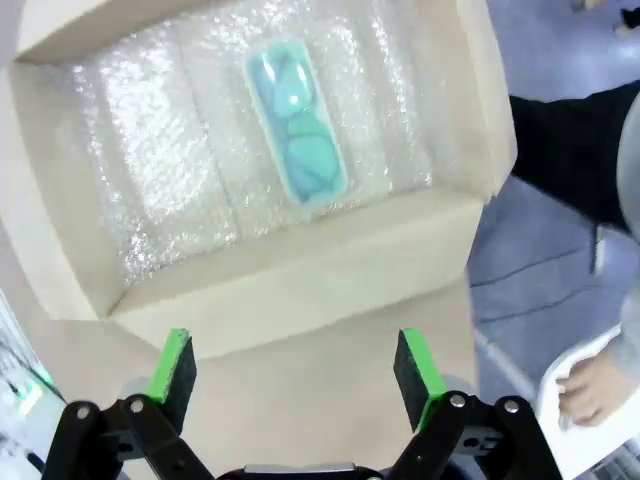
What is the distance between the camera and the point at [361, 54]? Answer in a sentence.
From where the picture was taken, the point at [361, 54] is about 31.7 cm away.
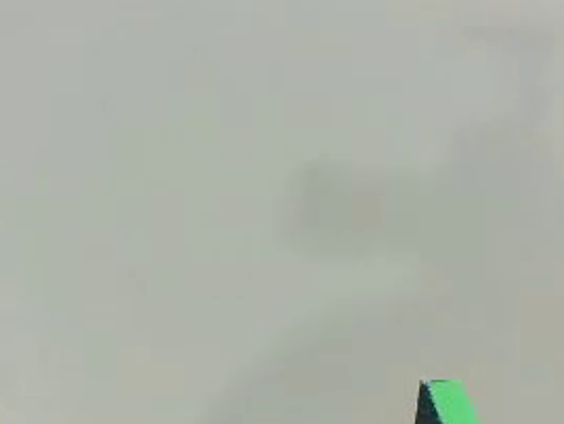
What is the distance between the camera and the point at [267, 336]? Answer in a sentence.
From where the picture was taken, the point at [267, 336] is about 40.5 cm away.
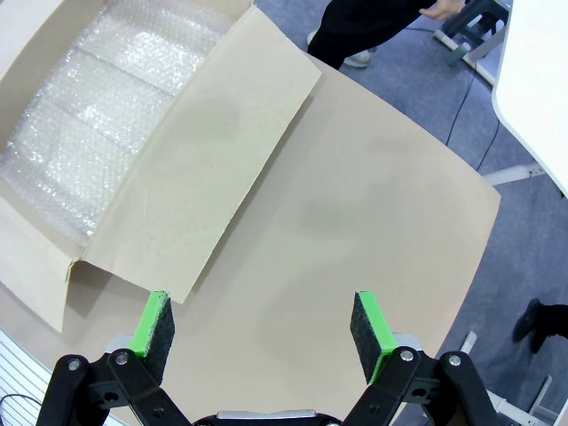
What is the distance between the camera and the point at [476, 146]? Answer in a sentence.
From where the picture was taken, the point at [476, 146] is about 149.4 cm away.
